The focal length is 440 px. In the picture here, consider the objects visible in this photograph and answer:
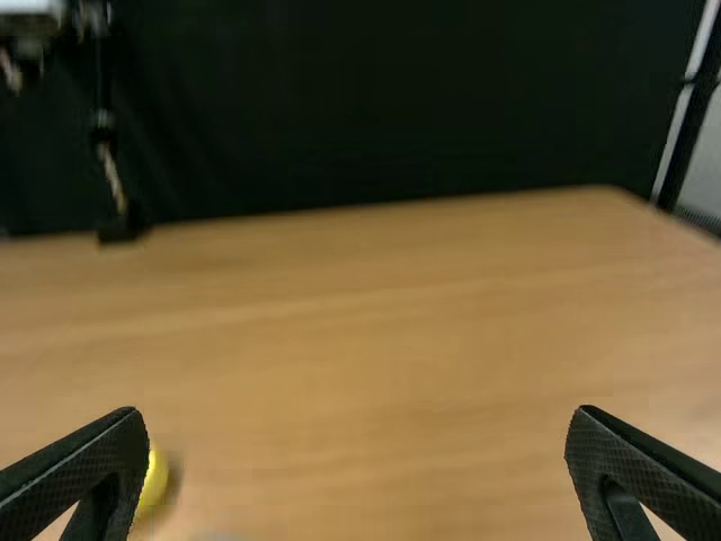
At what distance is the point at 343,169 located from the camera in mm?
711

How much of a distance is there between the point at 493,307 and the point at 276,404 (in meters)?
0.215

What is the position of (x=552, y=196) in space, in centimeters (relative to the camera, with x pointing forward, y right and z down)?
(63.5, 29.0, -11.1)

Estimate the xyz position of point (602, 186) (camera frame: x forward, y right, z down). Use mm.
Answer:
(777, 445, -154)

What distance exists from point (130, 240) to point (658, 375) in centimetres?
57.8

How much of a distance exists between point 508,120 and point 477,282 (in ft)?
1.256

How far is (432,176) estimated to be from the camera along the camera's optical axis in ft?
2.405

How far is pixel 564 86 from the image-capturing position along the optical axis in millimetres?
683

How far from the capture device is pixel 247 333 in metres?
0.389

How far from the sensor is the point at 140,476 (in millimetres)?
93

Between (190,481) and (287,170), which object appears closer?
(190,481)

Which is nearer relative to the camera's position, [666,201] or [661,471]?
[661,471]

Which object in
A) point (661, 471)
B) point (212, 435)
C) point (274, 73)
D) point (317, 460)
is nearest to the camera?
point (661, 471)

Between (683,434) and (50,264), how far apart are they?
25.23 inches

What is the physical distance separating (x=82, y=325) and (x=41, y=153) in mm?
374

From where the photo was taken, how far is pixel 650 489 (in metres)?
0.067

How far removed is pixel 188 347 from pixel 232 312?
0.184ft

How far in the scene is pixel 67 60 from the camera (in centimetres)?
58.1

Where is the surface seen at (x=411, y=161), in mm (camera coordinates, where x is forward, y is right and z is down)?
(717, 95, -181)

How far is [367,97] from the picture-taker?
65.9 centimetres

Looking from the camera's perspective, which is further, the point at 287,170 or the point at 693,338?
the point at 287,170

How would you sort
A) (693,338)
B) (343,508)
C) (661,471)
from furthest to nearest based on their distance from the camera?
(693,338)
(343,508)
(661,471)

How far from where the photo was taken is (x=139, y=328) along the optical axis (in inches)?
15.85
